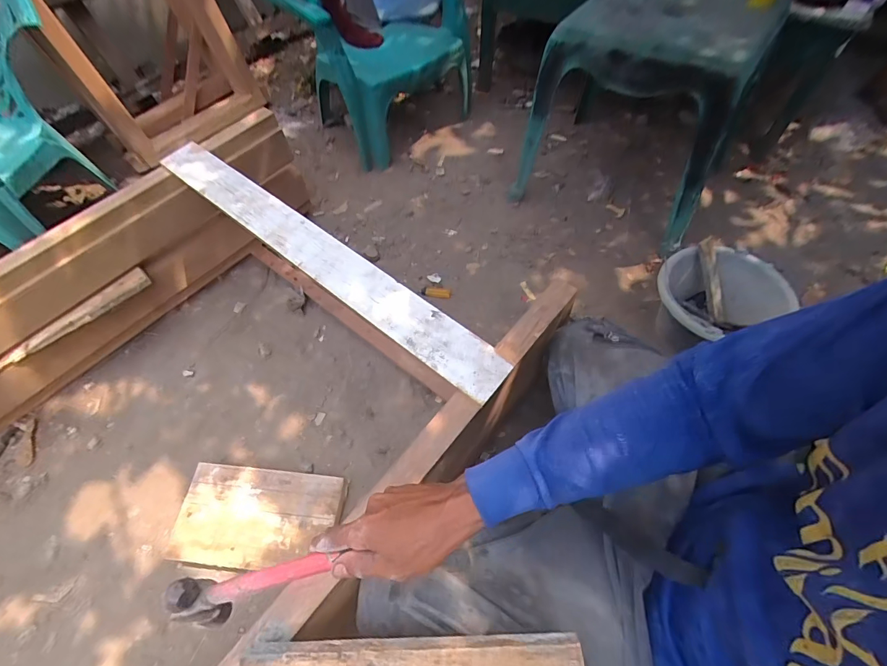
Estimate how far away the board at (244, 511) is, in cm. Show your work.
Opposite edges: (180, 505), (337, 521)
Real size ≈ 29.6 cm
Apparent size = √((337 − 180)² + (521 − 505)²) = 158 px
Focal length ≈ 410 px
Distance = focal length × real size / apparent size = 410 × 29.6 / 158 = 76.8 cm
